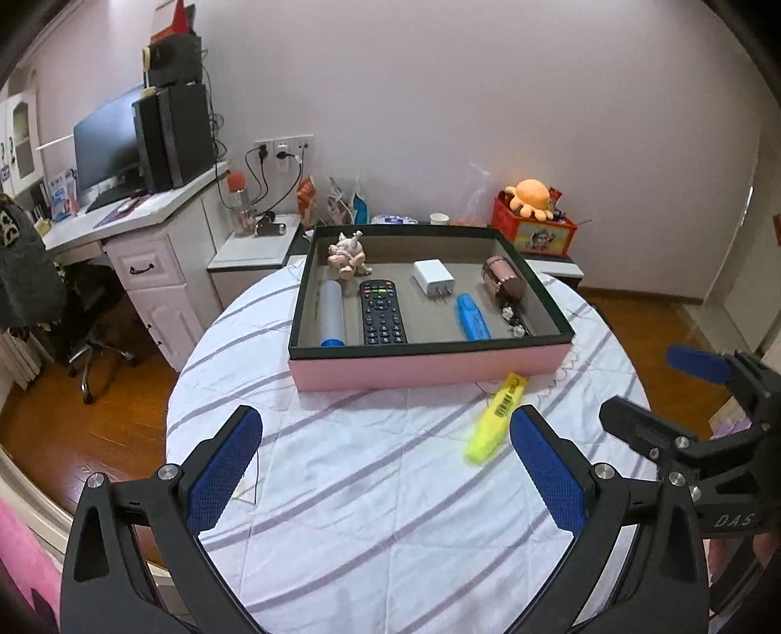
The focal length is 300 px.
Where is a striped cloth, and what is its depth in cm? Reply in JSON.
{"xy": [367, 527], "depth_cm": 18.5}
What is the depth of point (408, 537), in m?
0.18
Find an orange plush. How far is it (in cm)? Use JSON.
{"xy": [530, 194], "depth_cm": 98.4}
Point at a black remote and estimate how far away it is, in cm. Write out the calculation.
Location: (383, 326)
Edges: (362, 314), (399, 310)
Apparent span = sqrt((399 - 362)^2 + (314 - 310)^2) = 37 px
Physical span ≈ 4.2 cm
Distance from the camera = focal length * physical span / apparent span = 300 * 4.2 / 37 = 34.1 cm
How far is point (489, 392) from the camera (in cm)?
28.1
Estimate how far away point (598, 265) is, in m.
1.41
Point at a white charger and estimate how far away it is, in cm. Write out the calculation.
Location: (429, 273)
Edges: (421, 260), (445, 295)
Apparent span = sqrt((445 - 421)^2 + (295 - 260)^2) = 42 px
Physical span ≈ 5.7 cm
Distance from the camera = focal length * physical span / apparent span = 300 * 5.7 / 42 = 40.7 cm
